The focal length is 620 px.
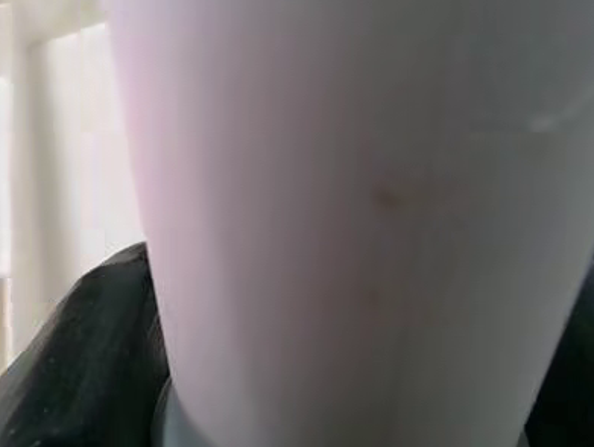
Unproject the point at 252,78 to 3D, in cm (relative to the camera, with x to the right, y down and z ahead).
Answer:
(-0.4, -1.2, 4.8)

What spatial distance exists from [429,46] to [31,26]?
10.64 inches

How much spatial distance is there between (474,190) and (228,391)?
0.028m

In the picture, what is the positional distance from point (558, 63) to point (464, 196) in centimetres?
1.3

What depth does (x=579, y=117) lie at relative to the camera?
1.98 inches

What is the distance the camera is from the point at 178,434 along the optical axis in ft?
0.206

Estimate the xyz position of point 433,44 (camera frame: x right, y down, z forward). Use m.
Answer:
(0.010, -0.013, 0.045)

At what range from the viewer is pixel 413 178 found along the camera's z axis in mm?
51

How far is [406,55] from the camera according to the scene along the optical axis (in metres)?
0.046

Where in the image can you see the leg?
(397, 145)

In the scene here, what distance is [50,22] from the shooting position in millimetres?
274

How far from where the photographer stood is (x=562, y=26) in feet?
0.150

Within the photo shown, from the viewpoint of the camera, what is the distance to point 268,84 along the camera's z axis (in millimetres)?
48

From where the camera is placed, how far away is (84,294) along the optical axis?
6.7 centimetres

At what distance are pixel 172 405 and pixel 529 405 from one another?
0.118 feet
